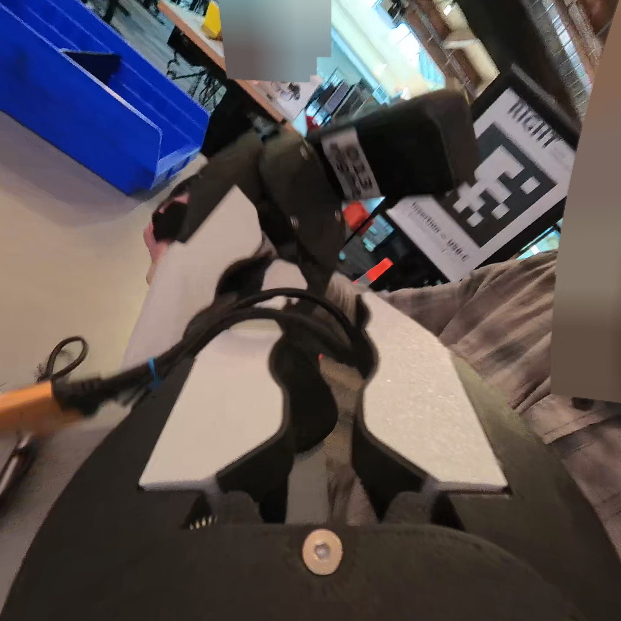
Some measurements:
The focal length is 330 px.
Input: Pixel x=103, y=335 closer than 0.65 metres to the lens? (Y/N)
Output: Y
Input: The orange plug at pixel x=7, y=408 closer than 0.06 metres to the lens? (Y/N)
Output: N
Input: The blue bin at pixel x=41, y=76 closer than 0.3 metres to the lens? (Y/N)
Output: N
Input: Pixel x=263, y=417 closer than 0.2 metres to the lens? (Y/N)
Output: Y
